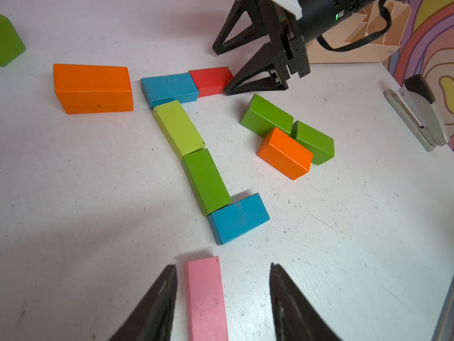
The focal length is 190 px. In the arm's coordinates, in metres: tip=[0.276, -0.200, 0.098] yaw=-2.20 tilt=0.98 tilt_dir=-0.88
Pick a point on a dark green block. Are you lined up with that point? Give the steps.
Dark green block: at (206, 180)
Spot straight below the gripper: (191, 273)
Error right in the image ≈ 0.010 m
Error up in the image ≈ 0.079 m
Image right, in the arm's axes = (cos(yaw), sin(yaw)) = (cos(-2.20), sin(-2.20)) = (-0.589, -0.808)
Image up, in the arm's axes = (-sin(yaw), cos(yaw)) = (0.808, -0.589)
Move = error right × image right + error up × image up = 0.010 × (-0.589, -0.808) + 0.079 × (0.808, -0.589) = (0.058, -0.055) m
Target = tip + move = (0.276, -0.200) + (0.058, -0.055) = (0.334, -0.255) m
Length of the move = √(0.058² + (-0.055)²) = 0.080 m
Lined up (within 0.02 m)? 0.080 ≥ 0.02, so no
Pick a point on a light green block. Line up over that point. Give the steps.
Light green block: at (178, 128)
Spot straight below the gripper: (191, 273)
Error right in the image ≈ -0.023 m
Error up in the image ≈ 0.129 m
Image right, in the arm's axes = (cos(yaw), sin(yaw)) = (cos(-2.20), sin(-2.20)) = (-0.589, -0.808)
Image up, in the arm's axes = (-sin(yaw), cos(yaw)) = (0.808, -0.589)
Move = error right × image right + error up × image up = -0.023 × (-0.589, -0.808) + 0.129 × (0.808, -0.589) = (0.118, -0.057) m
Target = tip + move = (0.276, -0.200) + (0.118, -0.057) = (0.394, -0.257) m
Length of the move = √(0.118² + (-0.057)²) = 0.131 m
Lined up to begin with (within 0.02 m)? 0.131 ≥ 0.02, so no
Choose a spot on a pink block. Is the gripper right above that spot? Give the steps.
Pink block: at (205, 297)
Spot straight below the gripper: (191, 273)
Error right in the image ≈ 0.013 m
Error up in the image ≈ -0.016 m
Image right, in the arm's axes = (cos(yaw), sin(yaw)) = (cos(-2.20), sin(-2.20)) = (-0.589, -0.808)
Image up, in the arm's axes = (-sin(yaw), cos(yaw)) = (0.808, -0.589)
Move = error right × image right + error up × image up = 0.013 × (-0.589, -0.808) + (-0.016) × (0.808, -0.589) = (-0.021, -0.001) m
Target = tip + move = (0.276, -0.200) + (-0.021, -0.001) = (0.255, -0.201) m
Length of the move = √((-0.021)² + (-0.001)²) = 0.021 m
Lined up (within 0.02 m)? 0.021 ≥ 0.02, so no
